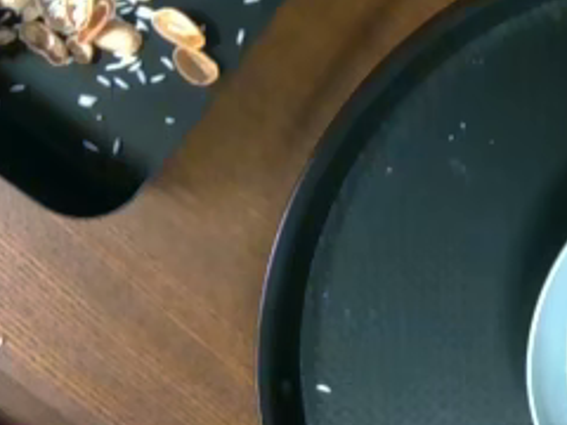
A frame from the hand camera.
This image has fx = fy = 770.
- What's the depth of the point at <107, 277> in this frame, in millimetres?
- about 353 mm
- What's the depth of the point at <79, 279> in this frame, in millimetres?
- about 355 mm
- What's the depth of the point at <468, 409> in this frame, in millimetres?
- about 335 mm
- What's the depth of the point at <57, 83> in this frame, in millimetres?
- about 343 mm
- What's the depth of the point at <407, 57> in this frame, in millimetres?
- about 307 mm
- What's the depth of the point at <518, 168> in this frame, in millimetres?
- about 319 mm
